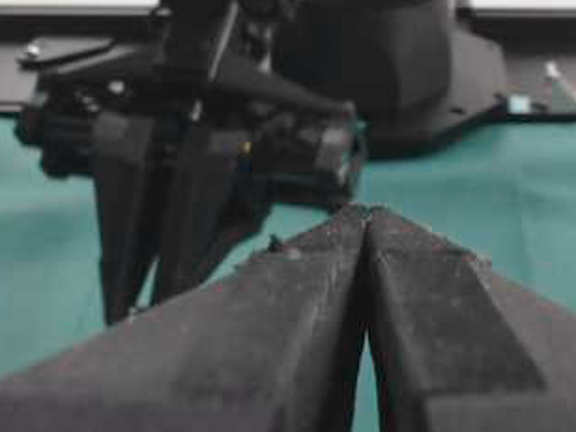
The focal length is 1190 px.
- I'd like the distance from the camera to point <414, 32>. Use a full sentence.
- The photo places point <414, 32> at a depth of 64.3 centimeters.
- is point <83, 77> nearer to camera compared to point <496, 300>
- no
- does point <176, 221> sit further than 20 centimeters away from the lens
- yes
